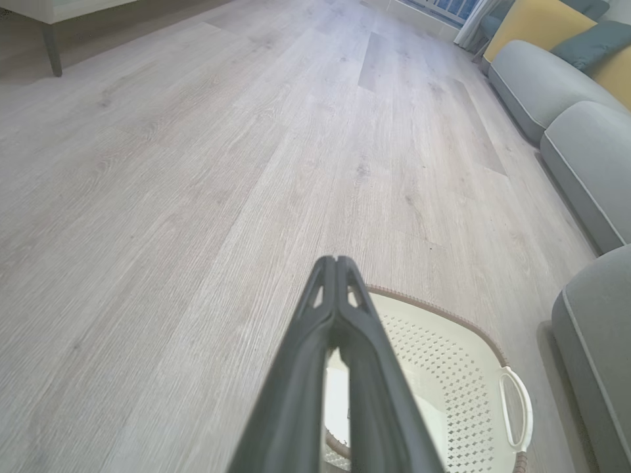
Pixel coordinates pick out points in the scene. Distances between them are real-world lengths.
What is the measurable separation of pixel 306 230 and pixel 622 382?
67.5cm

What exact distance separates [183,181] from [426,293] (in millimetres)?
620

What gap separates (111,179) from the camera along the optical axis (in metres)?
0.71

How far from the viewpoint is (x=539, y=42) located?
2329 mm

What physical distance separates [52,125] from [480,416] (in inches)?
41.36

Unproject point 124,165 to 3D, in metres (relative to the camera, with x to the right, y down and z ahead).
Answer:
(-0.425, -0.158, 0.743)

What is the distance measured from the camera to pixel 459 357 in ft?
1.74

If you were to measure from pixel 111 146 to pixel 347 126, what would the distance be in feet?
2.46

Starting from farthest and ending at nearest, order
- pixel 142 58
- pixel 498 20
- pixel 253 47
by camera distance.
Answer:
pixel 498 20 → pixel 253 47 → pixel 142 58

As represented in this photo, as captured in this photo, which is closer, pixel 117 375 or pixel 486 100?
pixel 117 375

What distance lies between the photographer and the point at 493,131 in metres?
1.70

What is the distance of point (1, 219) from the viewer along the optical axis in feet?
1.91

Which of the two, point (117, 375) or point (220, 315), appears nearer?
point (117, 375)

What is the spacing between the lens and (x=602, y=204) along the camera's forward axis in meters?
1.12

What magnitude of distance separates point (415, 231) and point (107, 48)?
113.6 centimetres

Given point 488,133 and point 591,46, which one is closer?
point 488,133

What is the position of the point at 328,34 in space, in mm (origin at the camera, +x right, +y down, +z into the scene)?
(76, -1254, 1933)

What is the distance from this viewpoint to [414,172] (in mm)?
1110

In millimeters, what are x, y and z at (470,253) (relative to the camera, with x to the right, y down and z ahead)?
(447, 51, 891)

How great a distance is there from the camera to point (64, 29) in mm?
1060

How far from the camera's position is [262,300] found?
61.5 cm

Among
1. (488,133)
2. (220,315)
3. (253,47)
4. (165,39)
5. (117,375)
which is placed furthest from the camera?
(488,133)

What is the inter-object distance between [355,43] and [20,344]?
2.19 metres
